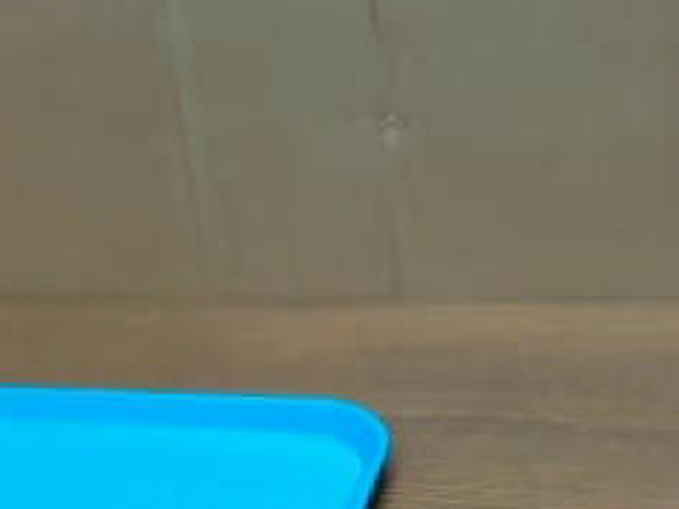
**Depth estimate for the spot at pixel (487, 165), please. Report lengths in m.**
0.599 m

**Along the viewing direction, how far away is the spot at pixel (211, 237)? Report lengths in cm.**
67.7 cm

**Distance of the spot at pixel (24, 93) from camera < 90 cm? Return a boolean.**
true

